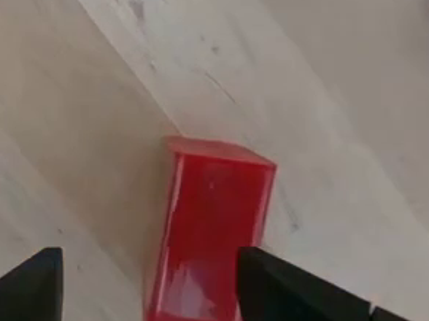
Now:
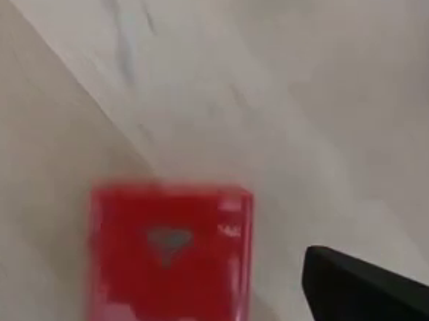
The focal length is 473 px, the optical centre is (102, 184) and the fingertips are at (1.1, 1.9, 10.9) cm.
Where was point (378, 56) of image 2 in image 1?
[373, 2]
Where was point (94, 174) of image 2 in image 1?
[108, 115]
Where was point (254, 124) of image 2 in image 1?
[259, 65]
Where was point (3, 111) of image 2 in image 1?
[24, 51]
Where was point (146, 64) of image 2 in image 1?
[158, 6]
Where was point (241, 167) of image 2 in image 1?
[245, 107]
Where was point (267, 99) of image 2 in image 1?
[270, 41]
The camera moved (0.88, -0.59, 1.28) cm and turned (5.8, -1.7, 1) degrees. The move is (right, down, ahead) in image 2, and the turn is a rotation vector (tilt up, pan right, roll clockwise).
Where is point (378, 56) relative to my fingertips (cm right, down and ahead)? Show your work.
Same point in image 1: (373, 2)
Lens distortion: small
With the camera's turn undone = (373, 2) rotated by (-5.8, 1.7, -1) degrees = (380, 48)
Shift in y = 48 - 56 = -8 px, too small to triangulate
Depth: about 14.1 cm
Right of the camera = (x - centre x) * depth / focal length = (378 - 102) * 14.1 / 473 = 8.2 cm
Down from the camera = (y - centre y) * depth / focal length = (56 - 184) * 14.1 / 473 = -3.8 cm
From the fingertips = (right, down, depth) - fingertips = (8.2, -3.8, 14.1) - (1.1, 1.9, 10.9) = (7.1, -5.7, 3.2) cm
Would the fingertips close on that exact spot? no
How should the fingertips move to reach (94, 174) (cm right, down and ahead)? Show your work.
Same point in image 1: (108, 115)
Lens distortion: small
With the camera's turn undone = (108, 115) rotated by (-5.8, 1.7, -1) degrees = (121, 163)
Shift in x = 121 - 94 = 27 px
Pixels from centre = 121 - 102 = 19 px
Depth = (focal length * move right - pixels from centre * move ahead) / shift = (473 * 0.88 - 19 * 1.28) / 27 = (416.24 - 24.32) / 27 = 391.92 / 27 = 14.5 cm
Right of the camera = (x - centre x) * depth / focal length = (94 - 102) * 14.5 / 473 = -0.2 cm
Down from the camera = (y - centre y) * depth / focal length = (174 - 184) * 14.5 / 473 = -0.3 cm
From the fingertips = (right, down, depth) - fingertips = (-0.2, -0.3, 14.5) - (1.1, 1.9, 10.9) = (-1.3, -2.2, 3.6) cm
Would the fingertips close on that exact spot? no
